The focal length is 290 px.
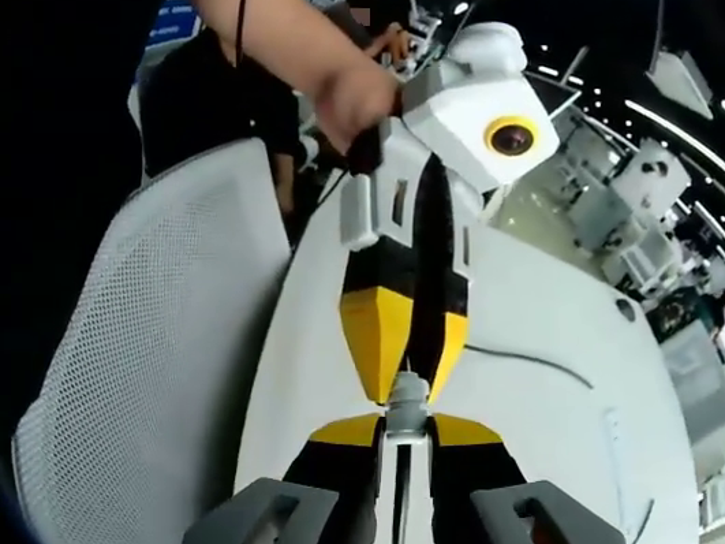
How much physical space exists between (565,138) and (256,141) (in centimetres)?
556.6

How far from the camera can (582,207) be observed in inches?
116.28

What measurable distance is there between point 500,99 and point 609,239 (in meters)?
3.774

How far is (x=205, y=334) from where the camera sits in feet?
0.817

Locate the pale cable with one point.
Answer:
(399, 495)

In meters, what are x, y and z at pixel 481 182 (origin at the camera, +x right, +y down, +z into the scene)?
(0.063, -0.049, 0.141)

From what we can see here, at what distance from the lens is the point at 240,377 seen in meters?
0.269

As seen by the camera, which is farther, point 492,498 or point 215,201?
point 215,201

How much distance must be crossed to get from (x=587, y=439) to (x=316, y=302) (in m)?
0.477

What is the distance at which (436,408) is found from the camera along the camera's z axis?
294 mm

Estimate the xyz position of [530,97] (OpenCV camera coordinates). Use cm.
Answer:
(6.9, -7.6, 9.2)

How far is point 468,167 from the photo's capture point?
13.3 centimetres

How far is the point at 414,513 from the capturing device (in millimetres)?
204

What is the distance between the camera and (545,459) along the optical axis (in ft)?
0.883

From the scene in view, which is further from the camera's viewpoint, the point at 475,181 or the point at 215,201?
the point at 215,201

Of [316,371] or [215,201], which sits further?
[316,371]

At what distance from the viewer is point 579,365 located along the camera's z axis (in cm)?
41.0

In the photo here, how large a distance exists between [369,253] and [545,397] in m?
0.404
